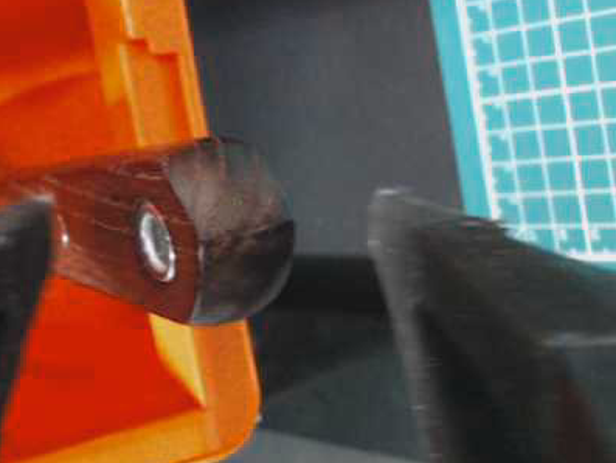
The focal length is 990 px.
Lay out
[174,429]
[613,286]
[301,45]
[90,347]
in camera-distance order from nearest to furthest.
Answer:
[613,286] < [174,429] < [90,347] < [301,45]

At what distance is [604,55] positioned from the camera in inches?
11.01

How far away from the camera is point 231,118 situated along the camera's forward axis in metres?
0.385

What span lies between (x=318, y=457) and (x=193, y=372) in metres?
0.220

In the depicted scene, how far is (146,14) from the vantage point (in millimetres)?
176

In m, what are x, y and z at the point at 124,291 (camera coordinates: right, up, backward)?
(-0.027, -0.009, -0.147)

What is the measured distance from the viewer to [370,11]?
330 mm

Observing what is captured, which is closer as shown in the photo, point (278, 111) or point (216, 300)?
point (216, 300)

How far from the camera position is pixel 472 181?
1.045 feet

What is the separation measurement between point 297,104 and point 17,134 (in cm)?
13.1

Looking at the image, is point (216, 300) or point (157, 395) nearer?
point (216, 300)

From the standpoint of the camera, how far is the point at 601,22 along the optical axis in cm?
27.8

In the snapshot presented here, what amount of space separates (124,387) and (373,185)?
0.550 ft

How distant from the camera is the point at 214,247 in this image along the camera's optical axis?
129 mm

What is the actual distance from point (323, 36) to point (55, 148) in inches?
5.08

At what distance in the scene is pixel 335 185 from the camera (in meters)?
0.357

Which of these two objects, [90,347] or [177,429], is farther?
[90,347]

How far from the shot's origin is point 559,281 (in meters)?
0.105

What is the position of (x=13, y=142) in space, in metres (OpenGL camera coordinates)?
(-0.078, 0.023, -0.255)

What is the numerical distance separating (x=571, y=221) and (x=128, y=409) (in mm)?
163

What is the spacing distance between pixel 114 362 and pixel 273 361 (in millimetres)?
191

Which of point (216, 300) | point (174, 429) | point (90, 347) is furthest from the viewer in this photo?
point (90, 347)

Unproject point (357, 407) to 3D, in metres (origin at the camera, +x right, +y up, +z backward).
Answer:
(0.018, -0.065, -0.372)
